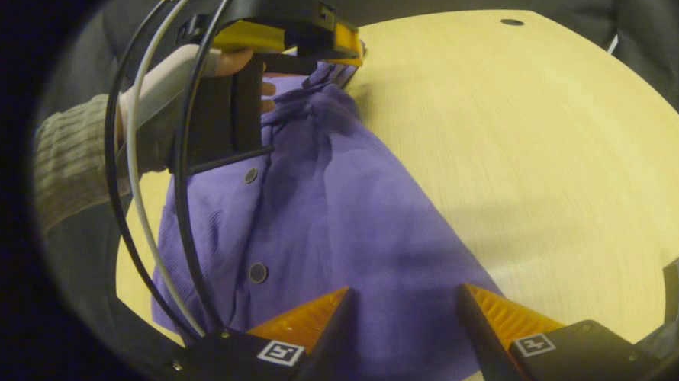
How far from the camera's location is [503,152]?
0.179 meters

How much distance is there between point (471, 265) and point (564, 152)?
153 millimetres

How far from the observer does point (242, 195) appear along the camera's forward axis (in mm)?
263

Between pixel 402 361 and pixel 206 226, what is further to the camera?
pixel 206 226

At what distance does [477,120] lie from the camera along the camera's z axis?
0.211 metres

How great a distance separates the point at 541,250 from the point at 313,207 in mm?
189

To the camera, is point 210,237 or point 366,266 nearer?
point 366,266

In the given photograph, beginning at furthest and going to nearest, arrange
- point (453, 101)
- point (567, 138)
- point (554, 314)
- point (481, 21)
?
point (481, 21), point (453, 101), point (567, 138), point (554, 314)

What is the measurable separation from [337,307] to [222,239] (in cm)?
16.3

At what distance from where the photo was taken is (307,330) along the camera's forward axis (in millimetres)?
98

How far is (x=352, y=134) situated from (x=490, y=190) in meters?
0.142

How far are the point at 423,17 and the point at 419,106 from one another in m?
0.430

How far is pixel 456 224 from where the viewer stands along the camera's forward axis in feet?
0.549

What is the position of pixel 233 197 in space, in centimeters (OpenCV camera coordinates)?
(-12.6, 1.0, 26.9)

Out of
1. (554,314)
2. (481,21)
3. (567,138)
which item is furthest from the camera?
(481,21)

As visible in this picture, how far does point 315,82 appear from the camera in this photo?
0.297m

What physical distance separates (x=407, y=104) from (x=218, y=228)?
27.0 centimetres

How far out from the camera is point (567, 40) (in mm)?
216

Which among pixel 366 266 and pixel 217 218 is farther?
pixel 217 218

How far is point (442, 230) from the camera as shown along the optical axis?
0.519 ft

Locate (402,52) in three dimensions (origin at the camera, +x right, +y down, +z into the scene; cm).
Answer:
(9.4, -27.2, 34.9)

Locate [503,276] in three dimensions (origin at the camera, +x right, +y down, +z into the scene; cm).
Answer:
(10.9, 7.0, 13.1)

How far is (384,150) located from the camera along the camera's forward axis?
21.7 cm
